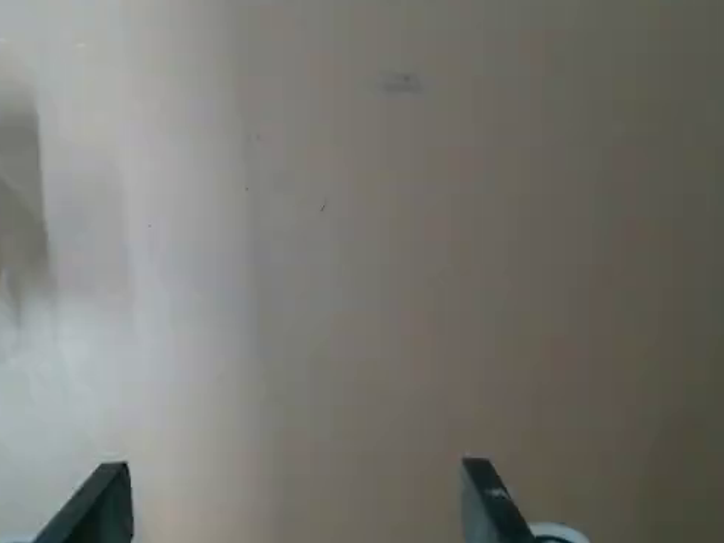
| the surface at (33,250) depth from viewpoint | 61.8 centimetres. |
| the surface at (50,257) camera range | 61.9 centimetres. |
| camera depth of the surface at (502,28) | 57.8 centimetres. |
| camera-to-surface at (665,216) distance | 60.4 centimetres. |
